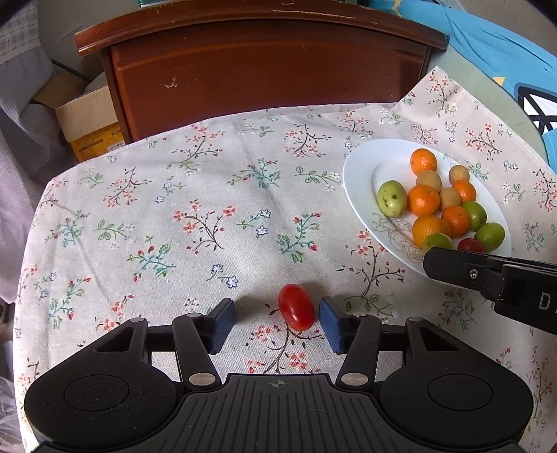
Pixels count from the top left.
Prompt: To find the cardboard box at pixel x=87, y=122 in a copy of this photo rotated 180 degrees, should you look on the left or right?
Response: right

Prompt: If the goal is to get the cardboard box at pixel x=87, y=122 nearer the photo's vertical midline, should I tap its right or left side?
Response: left

